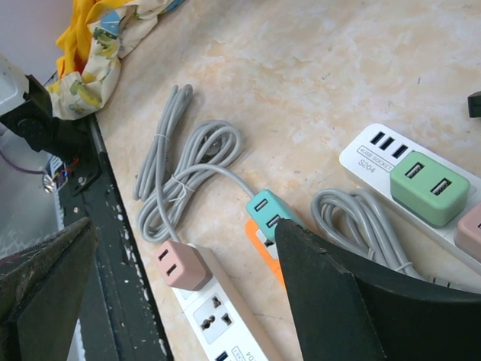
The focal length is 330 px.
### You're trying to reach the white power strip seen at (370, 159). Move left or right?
right

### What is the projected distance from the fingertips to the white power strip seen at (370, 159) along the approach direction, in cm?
11.2

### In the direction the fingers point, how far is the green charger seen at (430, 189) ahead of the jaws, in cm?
4.6

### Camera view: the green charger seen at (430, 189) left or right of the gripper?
right

